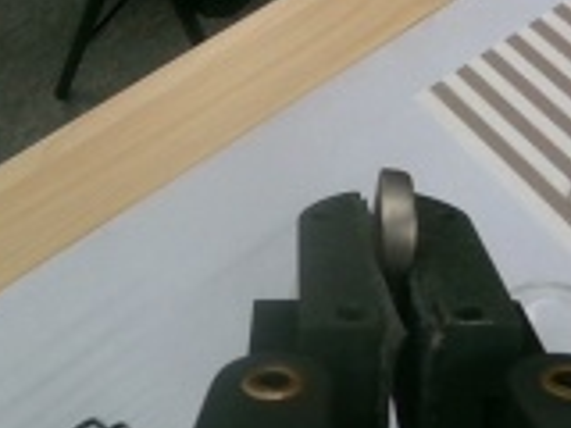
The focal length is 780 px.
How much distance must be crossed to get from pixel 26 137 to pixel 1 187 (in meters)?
0.830

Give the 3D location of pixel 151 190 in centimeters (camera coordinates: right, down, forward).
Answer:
(-8.7, -1.5, 50.9)

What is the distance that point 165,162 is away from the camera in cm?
51.9

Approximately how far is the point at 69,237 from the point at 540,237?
11.48 inches

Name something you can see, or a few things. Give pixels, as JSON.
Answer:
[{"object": "utensil", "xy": [397, 215]}]

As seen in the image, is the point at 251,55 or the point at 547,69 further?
the point at 251,55

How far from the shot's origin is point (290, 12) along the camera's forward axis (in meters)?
0.575

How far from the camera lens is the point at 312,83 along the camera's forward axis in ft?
1.780

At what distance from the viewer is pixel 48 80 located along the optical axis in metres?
1.360

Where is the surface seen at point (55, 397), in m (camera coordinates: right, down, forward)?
(-0.126, 0.101, 0.428)

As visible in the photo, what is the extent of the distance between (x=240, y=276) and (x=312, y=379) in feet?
1.262

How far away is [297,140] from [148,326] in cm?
15.0

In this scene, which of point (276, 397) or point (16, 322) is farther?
point (16, 322)

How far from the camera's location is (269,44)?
56.2cm

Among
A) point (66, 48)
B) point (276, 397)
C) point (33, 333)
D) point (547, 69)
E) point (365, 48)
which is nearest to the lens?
point (276, 397)

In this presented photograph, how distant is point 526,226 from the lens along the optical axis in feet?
1.510

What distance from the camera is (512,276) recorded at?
44.5 centimetres

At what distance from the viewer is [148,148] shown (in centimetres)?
52.6
